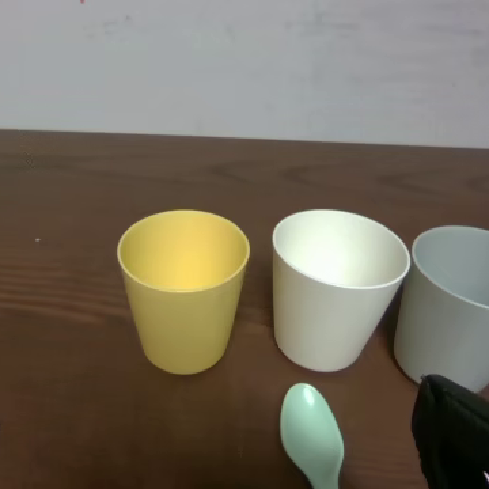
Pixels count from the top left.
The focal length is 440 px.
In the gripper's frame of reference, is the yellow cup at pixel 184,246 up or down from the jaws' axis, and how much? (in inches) The gripper should go 2.3 inches down.
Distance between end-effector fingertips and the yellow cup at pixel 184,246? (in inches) Close to 7.9 inches.
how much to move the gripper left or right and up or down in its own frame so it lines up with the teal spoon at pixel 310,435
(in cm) It's 6.4 centimetres right and 12.5 centimetres down in the gripper's frame.
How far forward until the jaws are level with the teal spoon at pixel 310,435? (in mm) Roughly 98 millimetres ahead of the tips.
